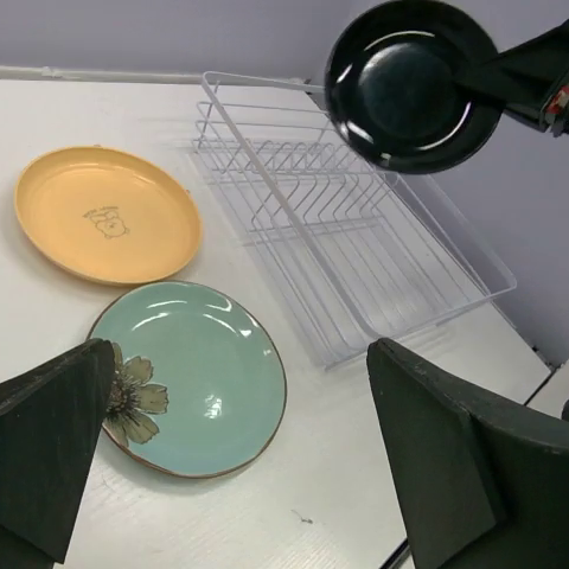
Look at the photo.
Since the pale teal plate @ (x=198, y=397) won't move, the black plate @ (x=398, y=107) must go to the left in the image to meet it.
Considering only the image's vertical axis, the way the peach-orange plate @ (x=97, y=208) lies from the black plate @ (x=398, y=107) is down.
Since the pale teal plate @ (x=198, y=397) won't move, the peach-orange plate @ (x=97, y=208) must go to the right in the image to meet it.
